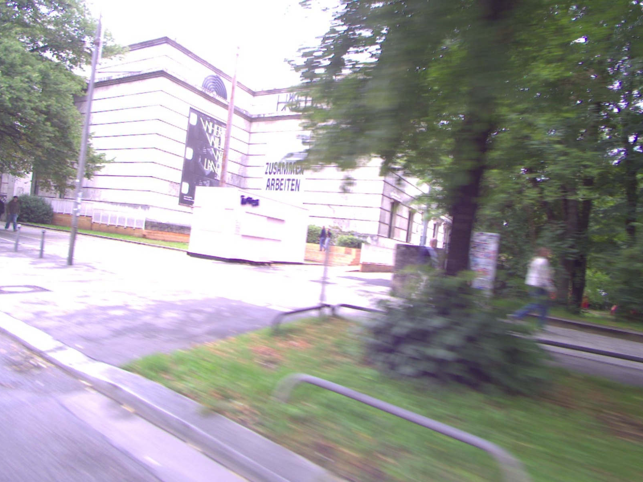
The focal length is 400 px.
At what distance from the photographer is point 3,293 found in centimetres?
670

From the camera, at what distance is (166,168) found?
32322 mm

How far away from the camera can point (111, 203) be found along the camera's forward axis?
3332 cm

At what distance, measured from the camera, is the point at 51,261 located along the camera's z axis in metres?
11.1

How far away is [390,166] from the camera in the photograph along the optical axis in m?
5.13

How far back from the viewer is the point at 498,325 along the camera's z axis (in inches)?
158

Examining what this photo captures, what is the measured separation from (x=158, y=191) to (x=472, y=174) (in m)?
31.2

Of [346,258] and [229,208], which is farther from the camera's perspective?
[346,258]

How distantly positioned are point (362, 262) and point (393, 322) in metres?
17.9

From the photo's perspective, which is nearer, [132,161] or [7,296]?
[7,296]

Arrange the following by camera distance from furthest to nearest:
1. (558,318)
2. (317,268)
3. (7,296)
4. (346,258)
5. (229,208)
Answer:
(346,258)
(317,268)
(229,208)
(558,318)
(7,296)

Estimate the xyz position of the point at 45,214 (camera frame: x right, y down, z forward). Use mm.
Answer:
(-22855, -2087, 33003)

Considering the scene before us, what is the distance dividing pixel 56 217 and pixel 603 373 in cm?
3872

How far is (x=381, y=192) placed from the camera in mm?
32660

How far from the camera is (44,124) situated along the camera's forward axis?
1714cm

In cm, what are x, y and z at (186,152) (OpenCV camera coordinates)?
(-1141, -714, 3371)

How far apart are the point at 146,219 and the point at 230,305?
26272mm

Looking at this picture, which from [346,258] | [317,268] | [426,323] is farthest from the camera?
[346,258]

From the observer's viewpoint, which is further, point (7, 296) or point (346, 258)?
point (346, 258)

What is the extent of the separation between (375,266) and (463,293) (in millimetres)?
19621

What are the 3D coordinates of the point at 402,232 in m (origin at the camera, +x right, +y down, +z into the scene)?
(7.69, -0.74, 37.70)

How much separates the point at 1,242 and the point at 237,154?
2600cm

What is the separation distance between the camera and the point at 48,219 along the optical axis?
110 feet
